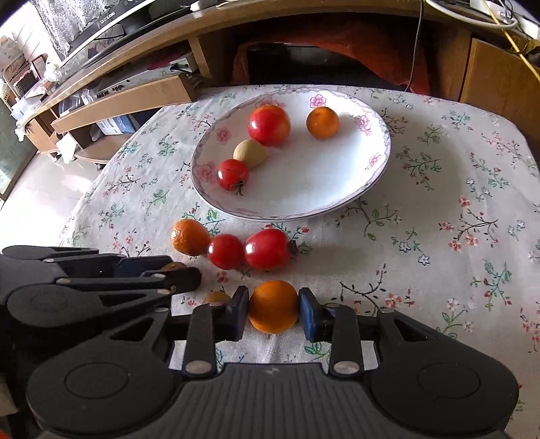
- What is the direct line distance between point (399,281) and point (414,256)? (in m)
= 0.023
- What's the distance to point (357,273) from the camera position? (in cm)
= 17.4
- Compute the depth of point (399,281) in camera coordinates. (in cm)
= 16.2
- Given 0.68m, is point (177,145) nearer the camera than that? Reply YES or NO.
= YES
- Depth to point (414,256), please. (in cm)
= 16.7
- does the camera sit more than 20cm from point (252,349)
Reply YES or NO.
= NO
